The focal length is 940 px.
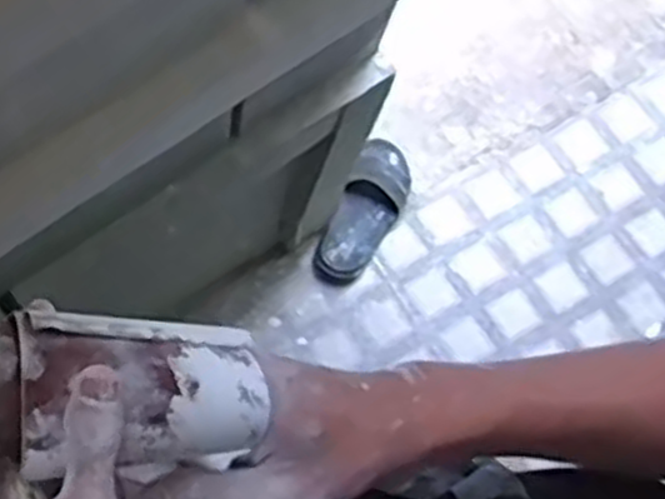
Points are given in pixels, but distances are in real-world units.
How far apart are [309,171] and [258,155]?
15.14 inches

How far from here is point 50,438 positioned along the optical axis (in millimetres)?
352

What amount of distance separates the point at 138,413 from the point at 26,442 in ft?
0.15

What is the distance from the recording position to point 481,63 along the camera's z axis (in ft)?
6.27

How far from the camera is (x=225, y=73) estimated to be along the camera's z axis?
0.88 meters

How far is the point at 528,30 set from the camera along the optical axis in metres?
1.94

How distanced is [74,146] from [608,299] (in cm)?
117.6

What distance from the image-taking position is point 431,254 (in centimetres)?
173.1

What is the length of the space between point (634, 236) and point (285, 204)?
0.64 meters

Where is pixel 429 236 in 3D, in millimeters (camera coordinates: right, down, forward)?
(161, -22, 1741)

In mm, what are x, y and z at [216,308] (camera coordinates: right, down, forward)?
(-203, 103, 1645)

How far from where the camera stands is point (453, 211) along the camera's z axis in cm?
176.3

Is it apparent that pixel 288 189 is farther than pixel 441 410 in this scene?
Yes

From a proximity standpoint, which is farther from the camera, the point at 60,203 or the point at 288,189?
the point at 288,189

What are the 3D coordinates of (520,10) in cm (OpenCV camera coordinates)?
(35.0, -46.4, 195.8)

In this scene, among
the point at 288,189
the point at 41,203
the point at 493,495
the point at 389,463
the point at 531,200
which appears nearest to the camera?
the point at 389,463

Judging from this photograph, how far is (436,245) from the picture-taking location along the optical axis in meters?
1.74

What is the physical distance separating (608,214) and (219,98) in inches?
42.50

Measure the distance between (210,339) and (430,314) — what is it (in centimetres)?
131.4

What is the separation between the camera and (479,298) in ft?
5.64

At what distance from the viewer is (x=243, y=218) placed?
60.58 inches

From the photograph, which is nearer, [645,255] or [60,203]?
[60,203]

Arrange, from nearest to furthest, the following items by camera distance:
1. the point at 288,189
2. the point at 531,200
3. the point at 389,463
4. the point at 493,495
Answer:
the point at 389,463, the point at 493,495, the point at 288,189, the point at 531,200
